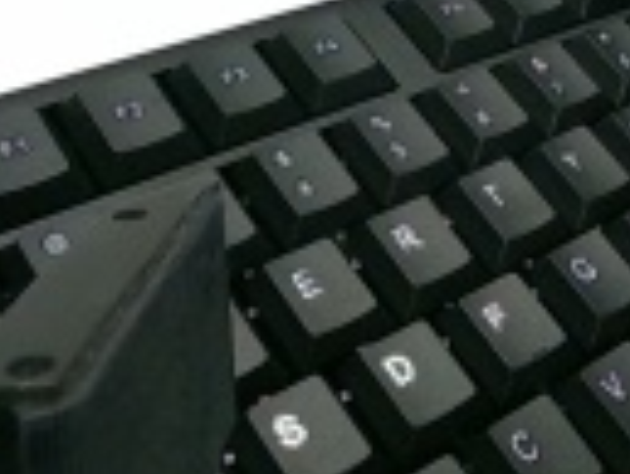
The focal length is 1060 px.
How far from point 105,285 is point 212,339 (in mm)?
17

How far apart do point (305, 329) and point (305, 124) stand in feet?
0.135

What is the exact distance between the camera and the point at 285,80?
0.185 m

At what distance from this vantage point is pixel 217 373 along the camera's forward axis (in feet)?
0.325

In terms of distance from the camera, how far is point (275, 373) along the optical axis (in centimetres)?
15.2

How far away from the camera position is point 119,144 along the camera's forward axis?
16.6 centimetres

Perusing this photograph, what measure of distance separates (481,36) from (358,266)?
0.058m

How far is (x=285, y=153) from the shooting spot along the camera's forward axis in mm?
171

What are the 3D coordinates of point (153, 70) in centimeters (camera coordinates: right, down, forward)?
(-2.6, -2.8, 17.9)

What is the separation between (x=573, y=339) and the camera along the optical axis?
0.165 m

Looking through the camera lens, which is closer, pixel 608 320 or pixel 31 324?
pixel 31 324

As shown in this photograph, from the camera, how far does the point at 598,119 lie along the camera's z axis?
0.195 meters

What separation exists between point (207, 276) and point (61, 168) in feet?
0.238

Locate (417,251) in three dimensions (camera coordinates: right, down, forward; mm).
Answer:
(16, 2, 165)

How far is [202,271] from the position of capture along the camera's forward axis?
0.307 feet

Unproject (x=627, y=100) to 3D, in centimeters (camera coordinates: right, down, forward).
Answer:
(6.1, -2.7, 19.9)

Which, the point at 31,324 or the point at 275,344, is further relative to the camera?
the point at 275,344

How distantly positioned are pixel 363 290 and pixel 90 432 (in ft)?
0.297

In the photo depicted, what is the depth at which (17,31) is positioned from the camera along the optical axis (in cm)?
20.6

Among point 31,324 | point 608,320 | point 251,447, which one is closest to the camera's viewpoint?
point 31,324

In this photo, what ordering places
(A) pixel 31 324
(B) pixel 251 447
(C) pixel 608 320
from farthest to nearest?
(C) pixel 608 320 > (B) pixel 251 447 > (A) pixel 31 324

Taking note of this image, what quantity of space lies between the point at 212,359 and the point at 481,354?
6.9cm
